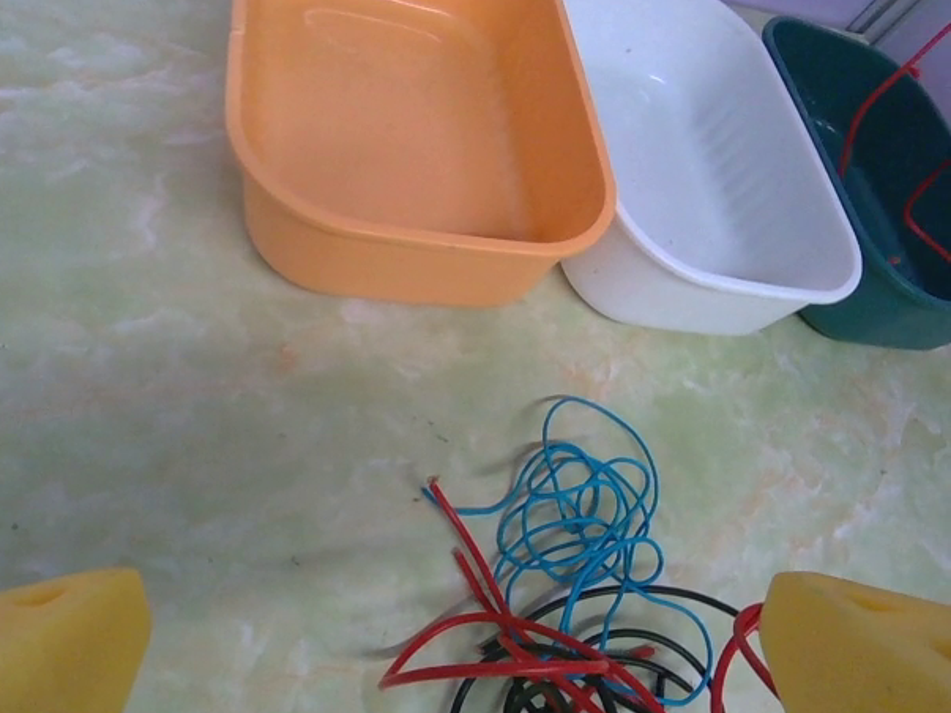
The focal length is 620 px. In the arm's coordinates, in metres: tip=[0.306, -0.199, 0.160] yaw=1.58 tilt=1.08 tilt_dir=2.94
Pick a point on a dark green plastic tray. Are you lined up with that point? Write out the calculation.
Dark green plastic tray: at (899, 306)
Spot straight below the gripper: (304, 653)
Error right in the image ≈ 0.299 m
Error up in the image ≈ 0.186 m
Image right, in the arm's axes = (cos(yaw), sin(yaw)) = (cos(1.58), sin(1.58)) = (-0.009, 1.000)
Image up, in the arm's axes = (-sin(yaw), cos(yaw)) = (-1.000, -0.009)
Move = error right × image right + error up × image up = 0.299 × (-0.009, 1.000) + 0.186 × (-1.000, -0.009) = (-0.189, 0.297) m
Target = tip + move = (0.306, -0.199) + (-0.189, 0.297) = (0.117, 0.098) m
Length of the move = √((-0.189)² + 0.297²) = 0.352 m
Lined up (within 0.02 m)? 0.352 ≥ 0.02, so no
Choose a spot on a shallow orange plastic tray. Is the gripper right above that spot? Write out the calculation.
Shallow orange plastic tray: at (417, 133)
Spot straight below the gripper: (304, 653)
Error right in the image ≈ 0.025 m
Error up in the image ≈ 0.261 m
Image right, in the arm's axes = (cos(yaw), sin(yaw)) = (cos(1.58), sin(1.58)) = (-0.009, 1.000)
Image up, in the arm's axes = (-sin(yaw), cos(yaw)) = (-1.000, -0.009)
Move = error right × image right + error up × image up = 0.025 × (-0.009, 1.000) + 0.261 × (-1.000, -0.009) = (-0.261, 0.023) m
Target = tip + move = (0.306, -0.199) + (-0.261, 0.023) = (0.045, -0.176) m
Length of the move = √((-0.261)² + 0.023²) = 0.262 m
Lined up (within 0.02 m)? 0.262 ≥ 0.02, so no
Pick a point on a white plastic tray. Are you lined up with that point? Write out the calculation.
White plastic tray: at (732, 235)
Spot straight below the gripper: (304, 653)
Error right in the image ≈ 0.237 m
Error up in the image ≈ 0.255 m
Image right, in the arm's axes = (cos(yaw), sin(yaw)) = (cos(1.58), sin(1.58)) = (-0.009, 1.000)
Image up, in the arm's axes = (-sin(yaw), cos(yaw)) = (-1.000, -0.009)
Move = error right × image right + error up × image up = 0.237 × (-0.009, 1.000) + 0.255 × (-1.000, -0.009) = (-0.257, 0.235) m
Target = tip + move = (0.306, -0.199) + (-0.257, 0.235) = (0.049, 0.036) m
Length of the move = √((-0.257)² + 0.235²) = 0.348 m
Lined up (within 0.02 m)? 0.348 ≥ 0.02, so no
